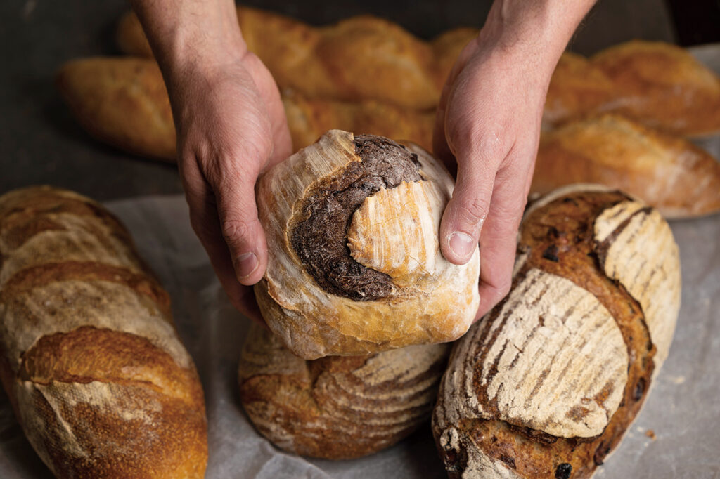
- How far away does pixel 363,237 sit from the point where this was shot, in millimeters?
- around 637 millimeters
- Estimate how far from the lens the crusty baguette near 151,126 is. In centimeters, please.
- around 102.1 centimeters
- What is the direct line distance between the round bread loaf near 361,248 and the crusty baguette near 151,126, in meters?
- around 0.453 meters
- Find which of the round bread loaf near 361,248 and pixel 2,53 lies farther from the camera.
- pixel 2,53
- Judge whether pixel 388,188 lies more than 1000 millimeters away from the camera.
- nope
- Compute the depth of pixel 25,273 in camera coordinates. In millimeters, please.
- around 788 millimeters
